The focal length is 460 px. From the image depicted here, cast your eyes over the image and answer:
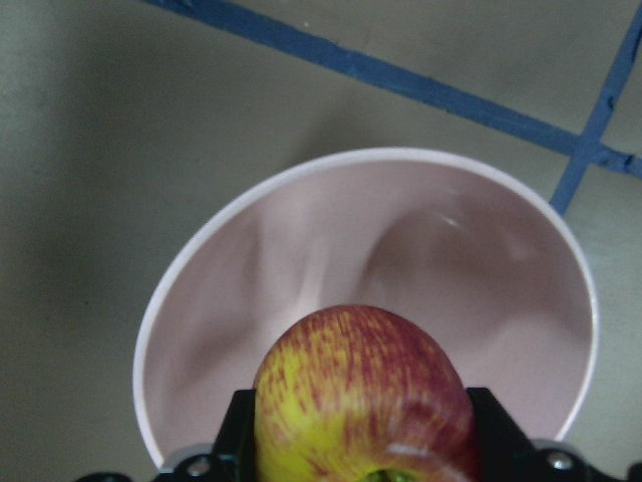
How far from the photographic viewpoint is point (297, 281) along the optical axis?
0.20 m

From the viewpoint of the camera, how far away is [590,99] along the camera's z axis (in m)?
0.20

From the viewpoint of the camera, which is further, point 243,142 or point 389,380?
point 243,142

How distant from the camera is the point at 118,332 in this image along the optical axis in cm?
20.5

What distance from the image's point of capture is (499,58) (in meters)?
0.19

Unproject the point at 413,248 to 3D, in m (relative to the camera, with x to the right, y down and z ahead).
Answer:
(0.040, 0.004, 0.209)

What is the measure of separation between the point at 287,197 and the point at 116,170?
68mm

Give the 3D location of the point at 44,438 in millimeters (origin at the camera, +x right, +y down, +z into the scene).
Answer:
(-132, 93, 217)

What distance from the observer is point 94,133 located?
17.7cm

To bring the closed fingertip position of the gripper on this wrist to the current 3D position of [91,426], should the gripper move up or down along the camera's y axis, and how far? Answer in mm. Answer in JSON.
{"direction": "down", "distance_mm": 30}

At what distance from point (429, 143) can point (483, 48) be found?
0.137 ft

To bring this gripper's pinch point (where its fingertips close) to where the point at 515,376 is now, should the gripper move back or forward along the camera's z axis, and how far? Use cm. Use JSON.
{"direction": "forward", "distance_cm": 2.0}

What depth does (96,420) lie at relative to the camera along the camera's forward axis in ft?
0.71

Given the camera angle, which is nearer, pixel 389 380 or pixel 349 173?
pixel 389 380

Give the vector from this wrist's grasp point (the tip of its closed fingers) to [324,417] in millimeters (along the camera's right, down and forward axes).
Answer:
(-12, -13, -40)

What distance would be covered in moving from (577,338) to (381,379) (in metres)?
0.08

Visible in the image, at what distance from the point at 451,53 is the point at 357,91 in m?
0.04

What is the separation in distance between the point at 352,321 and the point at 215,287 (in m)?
0.08

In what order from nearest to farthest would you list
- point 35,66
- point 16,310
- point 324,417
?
point 324,417 → point 35,66 → point 16,310

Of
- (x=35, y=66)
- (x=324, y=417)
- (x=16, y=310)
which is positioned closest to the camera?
(x=324, y=417)

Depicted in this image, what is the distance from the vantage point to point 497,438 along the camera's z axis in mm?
122

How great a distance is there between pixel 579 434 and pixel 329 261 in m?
0.18

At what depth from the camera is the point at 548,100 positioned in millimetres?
197

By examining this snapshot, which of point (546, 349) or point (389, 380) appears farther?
point (546, 349)

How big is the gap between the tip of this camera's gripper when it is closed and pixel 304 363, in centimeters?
4.1

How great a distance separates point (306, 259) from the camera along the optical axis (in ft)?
0.66

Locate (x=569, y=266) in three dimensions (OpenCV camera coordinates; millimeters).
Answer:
(78, 9, 149)
